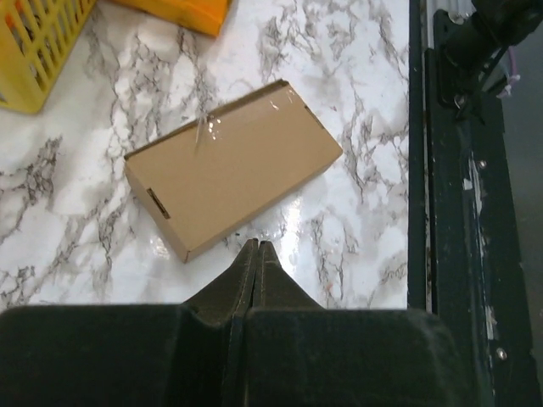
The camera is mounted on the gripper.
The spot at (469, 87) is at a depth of 48.8 cm.
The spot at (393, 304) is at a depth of 34.7 cm.
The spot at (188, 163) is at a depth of 28.1 cm.
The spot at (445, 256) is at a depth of 38.8 cm.
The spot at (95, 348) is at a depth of 3.1 cm.
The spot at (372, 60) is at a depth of 46.7 cm.
